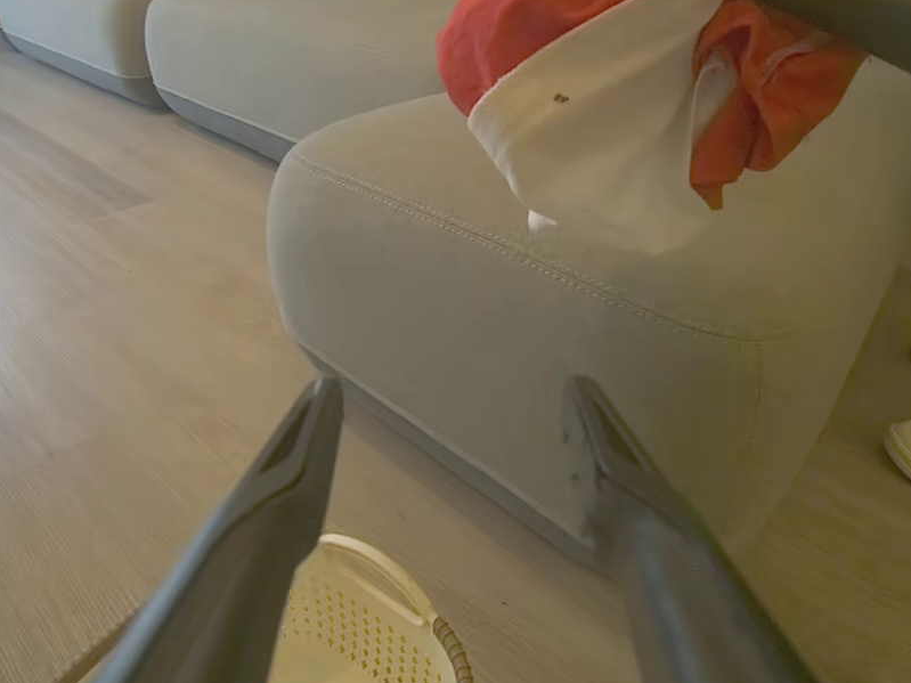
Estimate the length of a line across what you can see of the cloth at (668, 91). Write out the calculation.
True span ≈ 14.5 cm
Endpoints: (448, 91), (843, 91)
Span in pixels = 843 - 448 = 395 px
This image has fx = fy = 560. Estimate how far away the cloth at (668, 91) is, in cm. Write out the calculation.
Distance from the camera = focal length · true span / span in pixels = 560 · 14.5 / 395 = 20.6 cm
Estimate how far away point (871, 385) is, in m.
0.85
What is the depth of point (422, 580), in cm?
56.2
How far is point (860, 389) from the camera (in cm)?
84.4
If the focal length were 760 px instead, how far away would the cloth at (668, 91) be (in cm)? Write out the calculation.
Distance from the camera = focal length · true span / span in pixels = 760 · 14.5 / 395 = 27.9 cm
